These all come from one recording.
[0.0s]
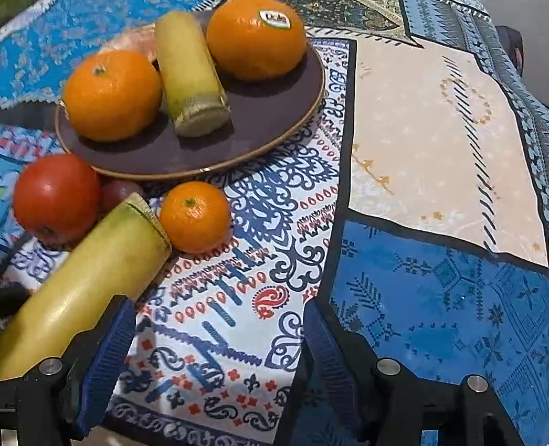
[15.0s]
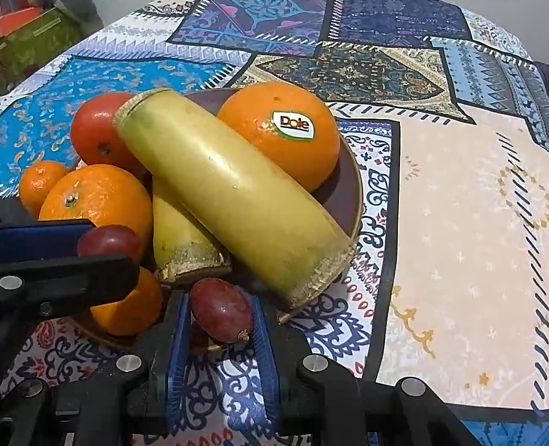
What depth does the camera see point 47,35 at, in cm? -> Around 100.9cm
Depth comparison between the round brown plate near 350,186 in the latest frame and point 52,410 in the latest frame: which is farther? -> The round brown plate near 350,186 in the latest frame
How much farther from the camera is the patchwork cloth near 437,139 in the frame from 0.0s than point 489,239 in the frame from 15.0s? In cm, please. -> 4.3cm
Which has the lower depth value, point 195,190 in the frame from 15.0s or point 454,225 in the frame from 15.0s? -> Point 195,190 in the frame from 15.0s
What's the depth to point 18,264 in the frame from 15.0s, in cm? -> Around 7.3cm
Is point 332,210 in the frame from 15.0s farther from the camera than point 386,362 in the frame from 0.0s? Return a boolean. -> True
